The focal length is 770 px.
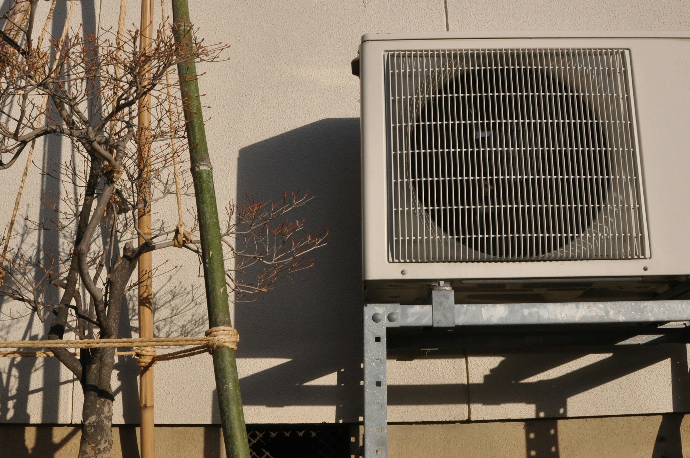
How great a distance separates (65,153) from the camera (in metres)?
3.08

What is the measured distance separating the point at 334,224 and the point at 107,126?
926 millimetres

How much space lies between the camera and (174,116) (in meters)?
2.82

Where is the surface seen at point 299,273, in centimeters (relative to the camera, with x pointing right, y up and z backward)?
(-17, -17, -292)

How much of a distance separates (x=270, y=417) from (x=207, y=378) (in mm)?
274

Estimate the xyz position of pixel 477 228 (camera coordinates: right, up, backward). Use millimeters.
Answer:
(376, 2, -2179)

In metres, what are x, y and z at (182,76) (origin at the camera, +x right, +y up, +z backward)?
(-0.53, 0.50, -2.47)

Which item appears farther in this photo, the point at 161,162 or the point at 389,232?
the point at 161,162

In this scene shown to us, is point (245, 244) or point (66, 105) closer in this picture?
point (66, 105)

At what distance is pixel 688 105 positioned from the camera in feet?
7.48

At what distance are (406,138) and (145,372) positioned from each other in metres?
1.22

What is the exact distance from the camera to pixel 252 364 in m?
2.84

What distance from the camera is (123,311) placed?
2890 mm

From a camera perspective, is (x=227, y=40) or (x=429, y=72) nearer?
(x=429, y=72)

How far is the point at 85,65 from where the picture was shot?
2421 millimetres

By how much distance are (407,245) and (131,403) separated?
1.29 metres

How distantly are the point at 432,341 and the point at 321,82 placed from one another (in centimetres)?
115

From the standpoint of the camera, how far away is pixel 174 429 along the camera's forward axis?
2.81 m

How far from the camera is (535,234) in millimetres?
2173

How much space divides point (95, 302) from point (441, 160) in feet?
3.66

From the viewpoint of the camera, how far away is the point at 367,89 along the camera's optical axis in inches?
90.9
